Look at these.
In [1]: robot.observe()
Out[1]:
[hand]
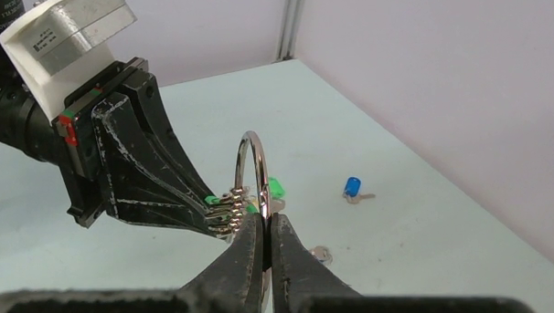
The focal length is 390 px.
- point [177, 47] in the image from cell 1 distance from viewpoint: 83.9cm
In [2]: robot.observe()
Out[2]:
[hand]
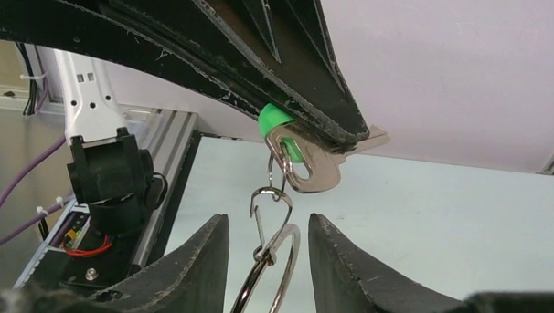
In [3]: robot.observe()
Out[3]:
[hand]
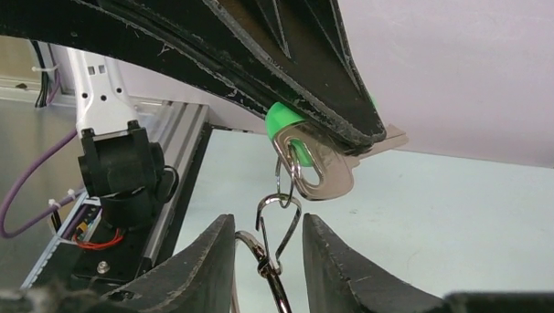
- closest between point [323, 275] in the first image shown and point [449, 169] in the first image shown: Point [323, 275] in the first image shown
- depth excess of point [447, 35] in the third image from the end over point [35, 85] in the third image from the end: 45.7cm
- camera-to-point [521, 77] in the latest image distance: 68.8cm
